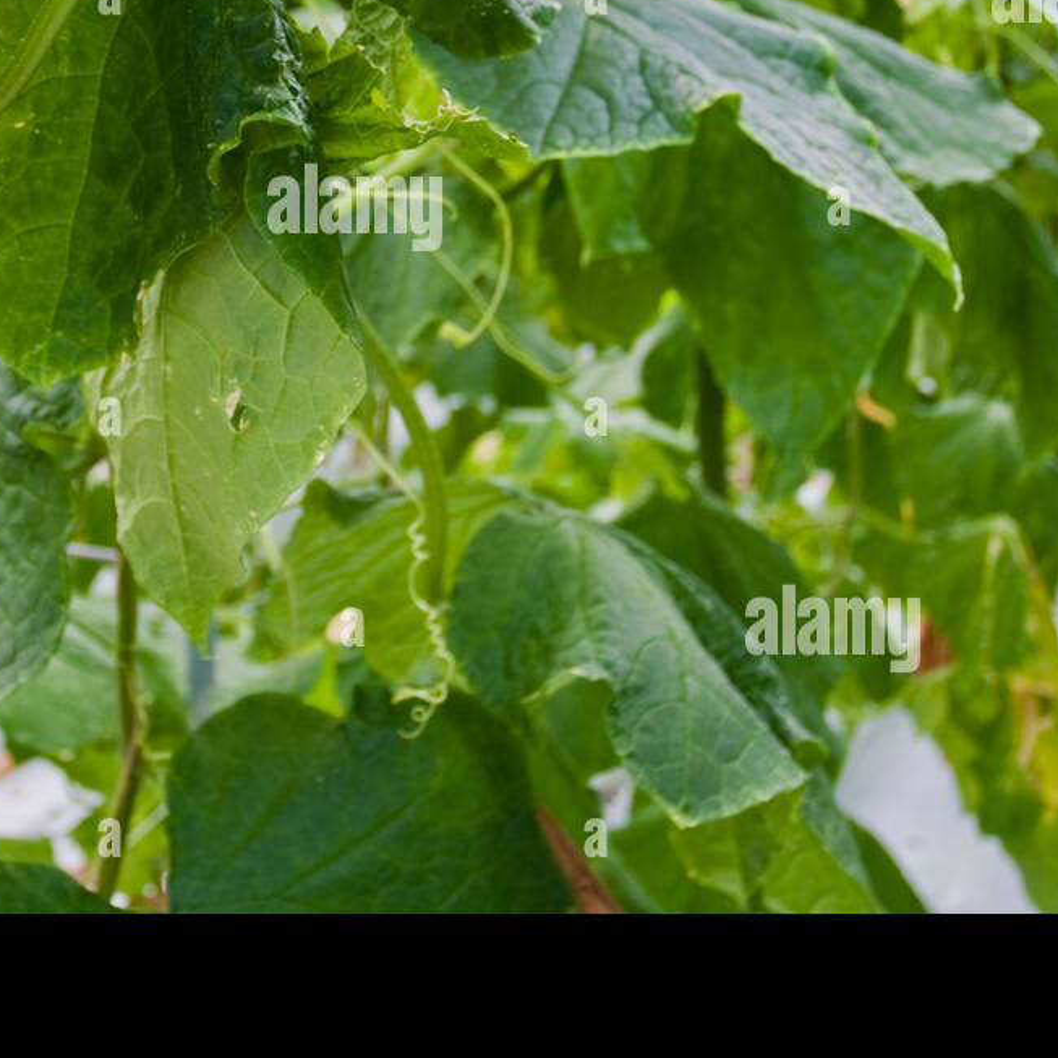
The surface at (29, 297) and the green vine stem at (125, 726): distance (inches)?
14
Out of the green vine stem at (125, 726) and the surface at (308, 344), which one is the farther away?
green vine stem at (125, 726)
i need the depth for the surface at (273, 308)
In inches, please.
31
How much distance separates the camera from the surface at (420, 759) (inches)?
39
